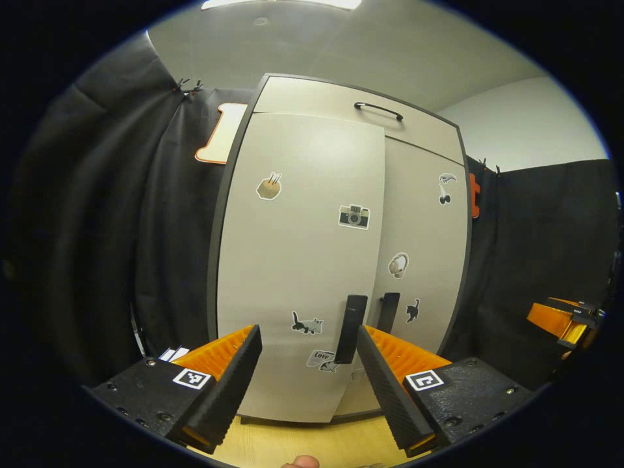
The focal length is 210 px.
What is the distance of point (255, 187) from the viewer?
0.906ft

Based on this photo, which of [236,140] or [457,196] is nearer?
[236,140]

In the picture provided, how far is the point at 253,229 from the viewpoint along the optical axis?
27.2 centimetres

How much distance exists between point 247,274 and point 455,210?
0.42 meters

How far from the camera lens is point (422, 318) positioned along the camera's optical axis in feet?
1.08

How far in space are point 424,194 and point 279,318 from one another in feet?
1.15

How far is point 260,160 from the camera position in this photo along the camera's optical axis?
28.0 cm

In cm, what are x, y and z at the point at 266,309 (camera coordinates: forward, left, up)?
(26.3, 6.2, -11.8)

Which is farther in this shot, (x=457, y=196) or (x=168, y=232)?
(x=168, y=232)

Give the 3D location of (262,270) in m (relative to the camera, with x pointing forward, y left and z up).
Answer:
(0.267, 0.065, -0.055)

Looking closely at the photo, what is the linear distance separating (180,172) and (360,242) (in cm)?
61.4

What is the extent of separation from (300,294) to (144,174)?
2.028 feet

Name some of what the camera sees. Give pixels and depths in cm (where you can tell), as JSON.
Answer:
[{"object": "light wooden tabletop", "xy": [300, 445]}, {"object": "tall pale-grey two-door cabinet", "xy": [346, 104], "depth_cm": 34.1}]

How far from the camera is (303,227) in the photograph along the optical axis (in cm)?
27.5

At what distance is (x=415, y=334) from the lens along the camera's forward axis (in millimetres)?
324

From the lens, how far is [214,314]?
0.26m

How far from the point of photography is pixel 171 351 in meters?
0.39

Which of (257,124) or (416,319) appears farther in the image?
(416,319)
